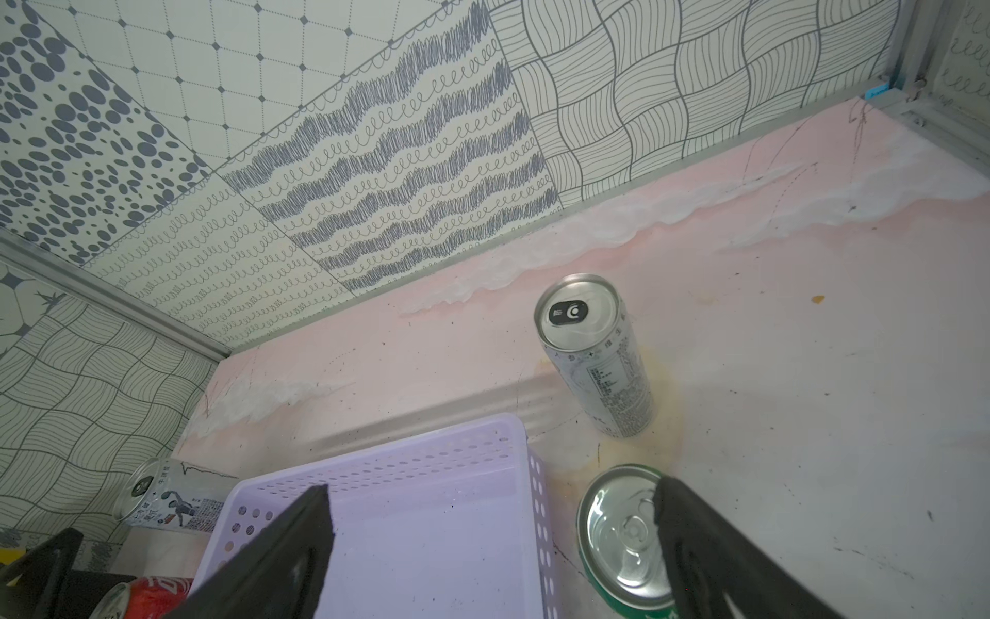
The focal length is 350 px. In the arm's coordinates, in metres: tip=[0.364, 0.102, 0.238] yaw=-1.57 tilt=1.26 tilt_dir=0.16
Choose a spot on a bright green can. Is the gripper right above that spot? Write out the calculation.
Bright green can: pixel (620, 551)
Spot straight below the gripper: (594, 567)
Offset right in the image: about 0.013 m
Offset up in the image: about 0.005 m
Image right, in the arm's axes = (cos(yaw), sin(yaw)) = (cos(-1.57), sin(-1.57)) = (0.001, -1.000)
Image up, in the arm's axes = (-sin(yaw), cos(yaw)) = (1.000, 0.001)
Move = offset right * image right + offset up * image up = 0.013 * (0.001, -1.000) + 0.005 * (1.000, 0.001) = (0.005, -0.013) m
Goal = tip + move = (0.364, 0.102) + (0.005, -0.013) = (0.369, 0.089) m
Length of the move = sqrt(0.005^2 + (-0.013)^2) = 0.014 m
Lined up (within 0.02 m)? 0.014 < 0.02, so yes
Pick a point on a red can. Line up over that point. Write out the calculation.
Red can: pixel (142, 598)
Spot straight below the gripper: (594, 567)
Offset right in the image: about -0.410 m
Offset up in the image: about 0.001 m
Image right, in the arm's axes = (cos(yaw), sin(yaw)) = (cos(-1.57), sin(-1.57)) = (0.001, -1.000)
Image up, in the arm's axes = (-sin(yaw), cos(yaw)) = (1.000, 0.001)
Move = offset right * image right + offset up * image up = -0.410 * (0.001, -1.000) + 0.001 * (1.000, 0.001) = (0.001, 0.410) m
Goal = tip + move = (0.364, 0.102) + (0.001, 0.410) = (0.365, 0.512) m
Length of the move = sqrt(0.001^2 + 0.410^2) = 0.410 m
Lined up already (within 0.02 m)? 0.410 >= 0.02, so no
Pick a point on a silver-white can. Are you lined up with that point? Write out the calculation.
Silver-white can: pixel (582, 319)
Spot straight below the gripper: (594, 567)
Offset right in the image: about 0.023 m (measured in the arm's xy plane; from this camera angle, the point appears left of the landing spot)
Offset up in the image: about 0.109 m
Image right, in the arm's axes = (cos(yaw), sin(yaw)) = (cos(-1.57), sin(-1.57)) = (0.001, -1.000)
Image up, in the arm's axes = (-sin(yaw), cos(yaw)) = (1.000, 0.001)
Move = offset right * image right + offset up * image up = 0.023 * (0.001, -1.000) + 0.109 * (1.000, 0.001) = (0.109, -0.023) m
Goal = tip + move = (0.364, 0.102) + (0.109, -0.023) = (0.473, 0.079) m
Length of the move = sqrt(0.109^2 + (-0.023)^2) = 0.111 m
Lined up (within 0.02 m)? 0.111 >= 0.02, so no
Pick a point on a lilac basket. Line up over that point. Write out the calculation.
Lilac basket: pixel (438, 499)
Spot straight below the gripper: (594, 567)
Offset right in the image: about -0.169 m
Offset up in the image: about 0.074 m
Image right, in the arm's axes = (cos(yaw), sin(yaw)) = (cos(-1.57), sin(-1.57)) = (0.001, -1.000)
Image up, in the arm's axes = (-sin(yaw), cos(yaw)) = (1.000, 0.001)
Move = offset right * image right + offset up * image up = -0.169 * (0.001, -1.000) + 0.074 * (1.000, 0.001) = (0.074, 0.169) m
Goal = tip + move = (0.364, 0.102) + (0.074, 0.169) = (0.438, 0.271) m
Length of the move = sqrt(0.074^2 + 0.169^2) = 0.184 m
Lined up already (within 0.02 m)? 0.184 >= 0.02, so no
